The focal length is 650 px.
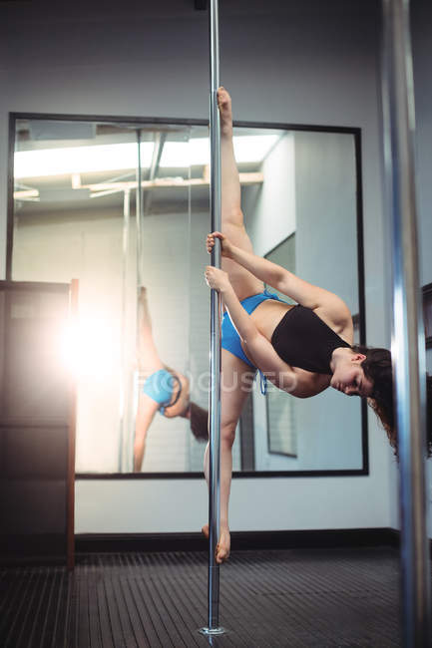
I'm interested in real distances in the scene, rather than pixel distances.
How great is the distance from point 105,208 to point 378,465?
2.34 metres

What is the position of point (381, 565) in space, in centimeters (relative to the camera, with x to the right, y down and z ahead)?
(89, 130, 350)

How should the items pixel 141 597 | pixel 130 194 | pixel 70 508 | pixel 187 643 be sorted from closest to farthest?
pixel 187 643 < pixel 141 597 < pixel 70 508 < pixel 130 194

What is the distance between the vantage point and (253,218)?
13.5ft

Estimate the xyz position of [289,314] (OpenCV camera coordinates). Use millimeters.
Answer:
(277, -36, 2453)

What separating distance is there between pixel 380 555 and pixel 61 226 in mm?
2704

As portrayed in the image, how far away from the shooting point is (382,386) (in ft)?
7.10

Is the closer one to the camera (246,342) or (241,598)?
(246,342)

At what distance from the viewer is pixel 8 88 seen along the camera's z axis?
404 centimetres

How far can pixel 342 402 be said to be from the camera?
4.11m

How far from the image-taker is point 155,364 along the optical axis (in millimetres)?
3930

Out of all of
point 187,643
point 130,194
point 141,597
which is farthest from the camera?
point 130,194

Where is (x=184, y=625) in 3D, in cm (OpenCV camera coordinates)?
(-12, 111, 240)

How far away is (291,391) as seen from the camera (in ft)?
8.08

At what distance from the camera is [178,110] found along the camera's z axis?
4.15 meters

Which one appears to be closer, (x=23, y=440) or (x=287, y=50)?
(x=23, y=440)

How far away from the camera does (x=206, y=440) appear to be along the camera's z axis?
3945 mm

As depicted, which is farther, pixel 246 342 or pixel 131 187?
pixel 131 187

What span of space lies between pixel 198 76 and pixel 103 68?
1.98 ft

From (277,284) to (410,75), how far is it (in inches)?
62.4

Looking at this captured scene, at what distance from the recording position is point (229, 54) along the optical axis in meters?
4.27

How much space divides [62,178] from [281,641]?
290cm

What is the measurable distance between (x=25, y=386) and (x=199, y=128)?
193cm
